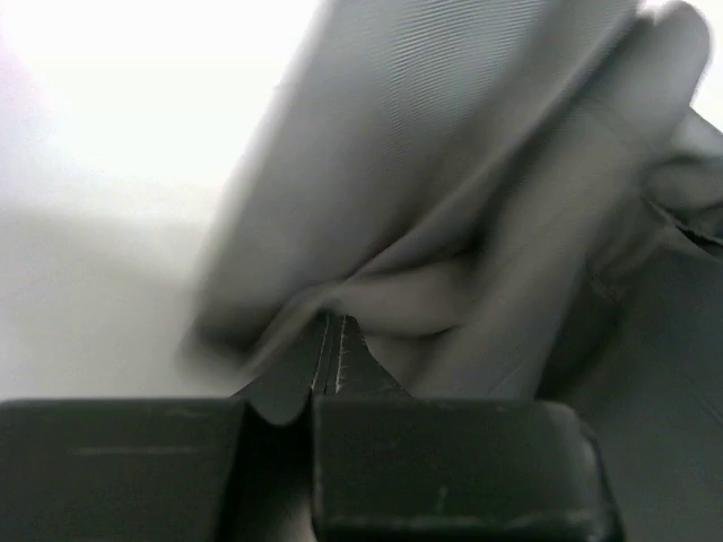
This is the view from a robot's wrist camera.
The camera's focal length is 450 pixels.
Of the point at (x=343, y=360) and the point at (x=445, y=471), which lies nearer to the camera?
point at (x=445, y=471)
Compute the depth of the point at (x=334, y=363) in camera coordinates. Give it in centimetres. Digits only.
9.9
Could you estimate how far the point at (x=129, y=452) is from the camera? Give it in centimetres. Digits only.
3.2
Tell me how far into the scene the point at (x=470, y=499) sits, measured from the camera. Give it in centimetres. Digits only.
3.0
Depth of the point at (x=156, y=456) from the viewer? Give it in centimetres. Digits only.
3.1
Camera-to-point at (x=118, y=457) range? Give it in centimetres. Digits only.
3.1
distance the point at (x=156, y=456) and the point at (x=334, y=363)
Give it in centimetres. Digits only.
6.9
